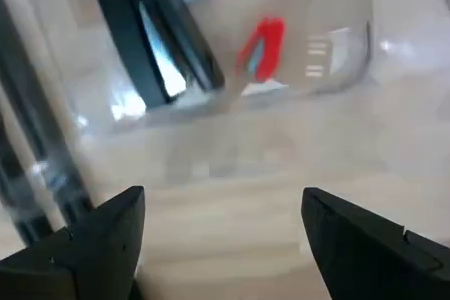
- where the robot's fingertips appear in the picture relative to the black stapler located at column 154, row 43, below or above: Below
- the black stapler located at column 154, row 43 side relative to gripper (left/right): Left
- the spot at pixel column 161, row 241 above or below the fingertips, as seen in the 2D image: Below
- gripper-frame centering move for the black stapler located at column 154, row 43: 4 centimeters to the left, then 5 centimeters up
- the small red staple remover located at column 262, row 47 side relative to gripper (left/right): Right
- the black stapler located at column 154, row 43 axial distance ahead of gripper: 12 centimeters
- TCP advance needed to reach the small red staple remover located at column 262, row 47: 12 centimeters
